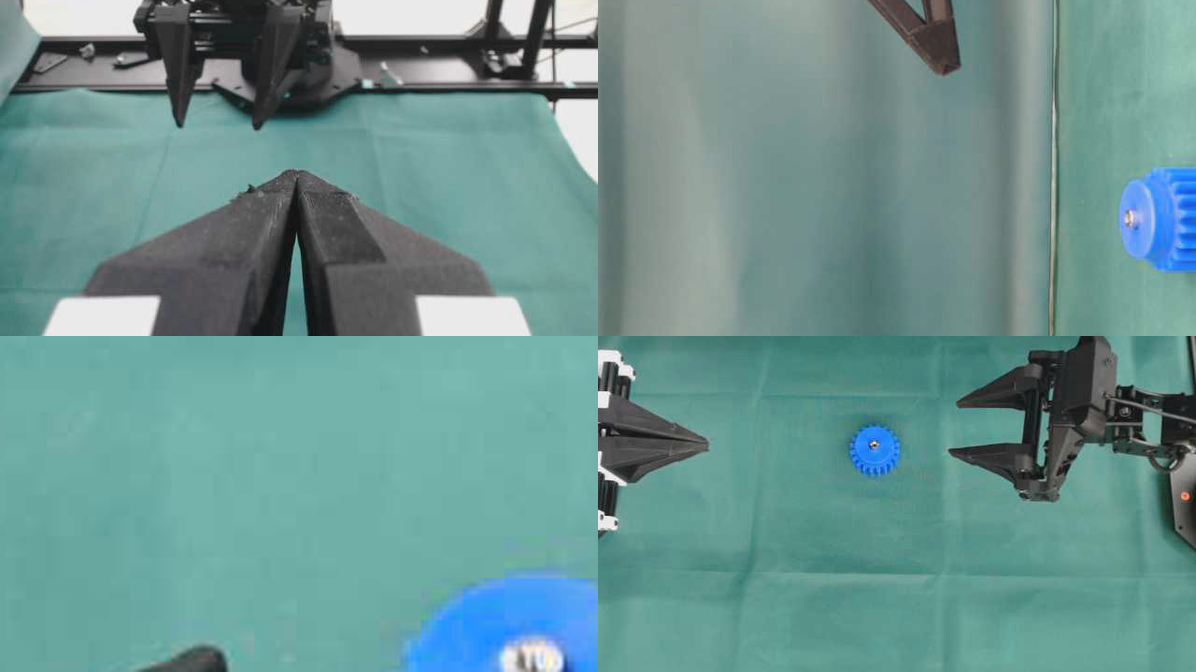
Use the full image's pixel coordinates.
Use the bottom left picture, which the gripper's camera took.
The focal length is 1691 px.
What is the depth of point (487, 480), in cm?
41.0
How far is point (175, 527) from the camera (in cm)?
40.4
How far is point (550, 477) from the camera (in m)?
0.410
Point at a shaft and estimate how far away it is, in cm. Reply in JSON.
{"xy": [531, 670], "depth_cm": 32.4}
